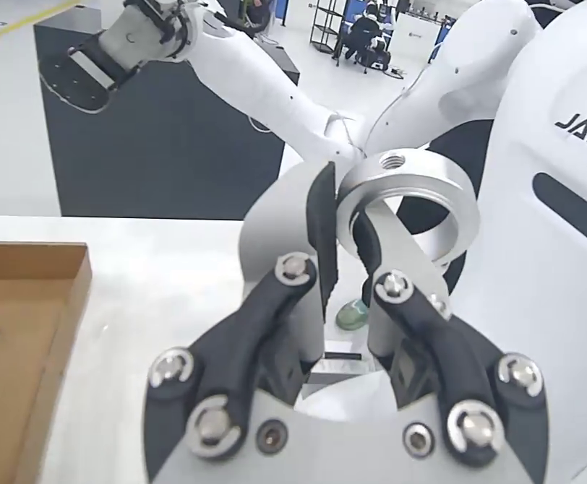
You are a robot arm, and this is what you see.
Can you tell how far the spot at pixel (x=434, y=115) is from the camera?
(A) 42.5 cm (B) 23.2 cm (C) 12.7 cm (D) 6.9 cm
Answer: A
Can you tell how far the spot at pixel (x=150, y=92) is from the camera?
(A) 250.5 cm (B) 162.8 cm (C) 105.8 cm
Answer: C
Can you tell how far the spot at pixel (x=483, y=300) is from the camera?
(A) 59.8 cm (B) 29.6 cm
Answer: B
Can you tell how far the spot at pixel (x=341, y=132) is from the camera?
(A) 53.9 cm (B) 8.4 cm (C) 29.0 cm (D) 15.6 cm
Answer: A
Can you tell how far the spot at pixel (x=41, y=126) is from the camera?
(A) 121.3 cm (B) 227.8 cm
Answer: B
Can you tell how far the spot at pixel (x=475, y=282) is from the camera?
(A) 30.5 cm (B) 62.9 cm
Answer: A
